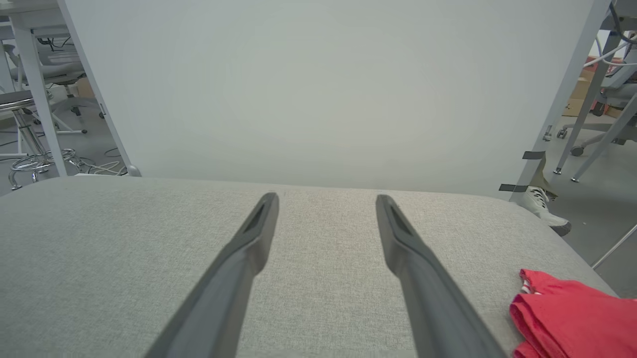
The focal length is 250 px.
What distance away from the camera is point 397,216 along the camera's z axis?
0.306 feet

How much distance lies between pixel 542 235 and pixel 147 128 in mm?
975

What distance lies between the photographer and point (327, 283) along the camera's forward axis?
27.8 cm

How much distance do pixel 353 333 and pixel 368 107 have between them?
473 mm

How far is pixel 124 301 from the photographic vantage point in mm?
259

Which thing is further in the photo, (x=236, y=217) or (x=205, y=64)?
(x=205, y=64)

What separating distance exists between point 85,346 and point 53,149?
1.296 m

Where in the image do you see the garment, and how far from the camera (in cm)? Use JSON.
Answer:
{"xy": [573, 313], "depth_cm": 21.9}

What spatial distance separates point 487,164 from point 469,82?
0.699 feet

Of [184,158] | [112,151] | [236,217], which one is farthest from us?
[112,151]

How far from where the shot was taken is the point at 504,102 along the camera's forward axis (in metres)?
0.513

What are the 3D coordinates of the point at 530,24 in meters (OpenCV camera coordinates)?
(0.397, -0.287, 0.434)

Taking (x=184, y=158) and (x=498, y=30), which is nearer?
(x=498, y=30)

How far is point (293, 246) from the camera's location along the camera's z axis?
32.9cm

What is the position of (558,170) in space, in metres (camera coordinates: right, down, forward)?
(1.388, -0.043, 1.363)

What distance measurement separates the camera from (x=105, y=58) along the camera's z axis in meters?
0.645

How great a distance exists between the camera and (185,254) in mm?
315

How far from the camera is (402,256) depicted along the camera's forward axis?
3.16 inches
